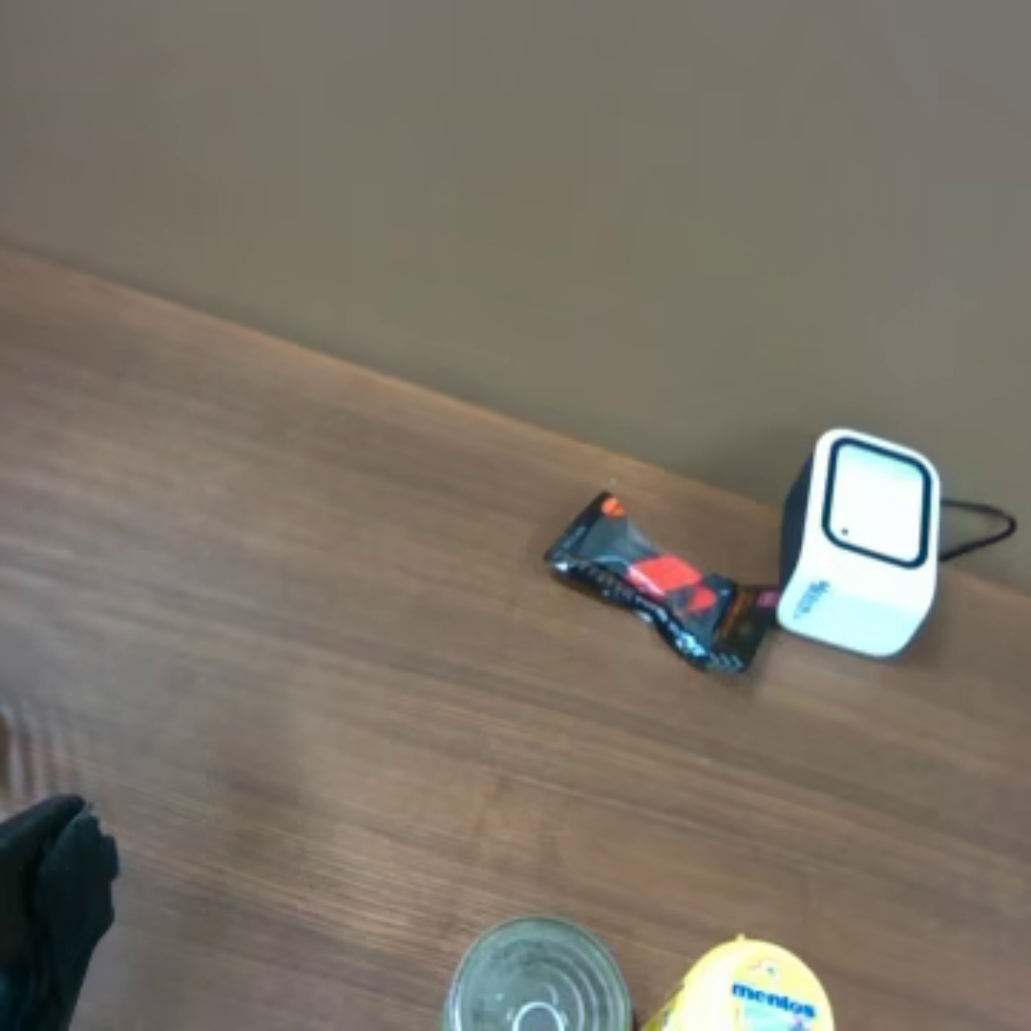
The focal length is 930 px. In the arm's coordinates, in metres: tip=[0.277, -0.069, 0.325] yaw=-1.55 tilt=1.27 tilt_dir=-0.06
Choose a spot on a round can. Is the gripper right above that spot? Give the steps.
Round can: at (536, 983)
Spot straight below the gripper: below the image
Gap right in the image ≈ 0.069 m
Gap up in the image ≈ 0.096 m
Image right, in the arm's axes = (cos(yaw), sin(yaw)) = (cos(-1.55), sin(-1.55)) = (0.021, -1.000)
Image up, in the arm's axes = (-sin(yaw), cos(yaw)) = (1.000, 0.021)
Move = gap right · image right + gap up · image up = 0.069 · (0.021, -1.000) + 0.096 · (1.000, 0.021) = (0.097, -0.067) m
Goal = tip + move = (0.277, -0.069) + (0.097, -0.067) = (0.374, -0.136) m
Length of the move = √(0.097² + (-0.067)²) = 0.118 m
Lined up (within 0.02 m)? 0.118 ≥ 0.02, so no
